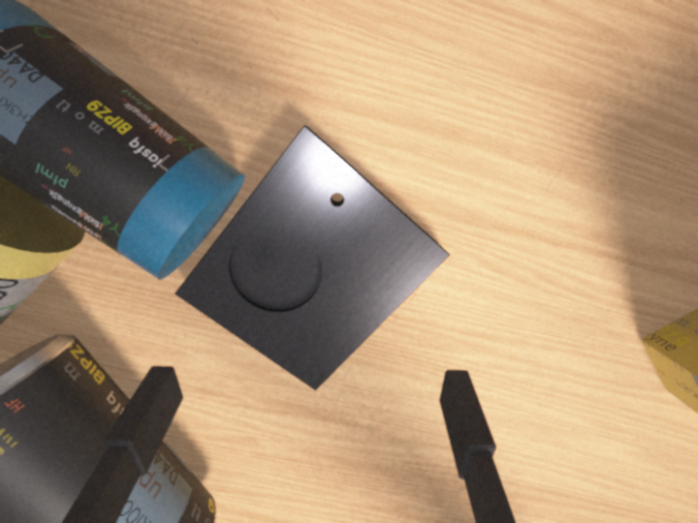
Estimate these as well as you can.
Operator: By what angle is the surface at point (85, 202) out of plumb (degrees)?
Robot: 76 degrees.
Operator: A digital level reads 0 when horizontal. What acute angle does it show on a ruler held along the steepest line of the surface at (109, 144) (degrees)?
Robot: 30 degrees.
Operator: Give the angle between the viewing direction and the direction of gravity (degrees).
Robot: 19 degrees.
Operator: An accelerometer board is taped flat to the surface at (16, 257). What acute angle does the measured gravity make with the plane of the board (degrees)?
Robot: 39 degrees.
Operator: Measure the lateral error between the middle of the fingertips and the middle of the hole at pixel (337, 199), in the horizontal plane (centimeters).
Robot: 4.4 cm.
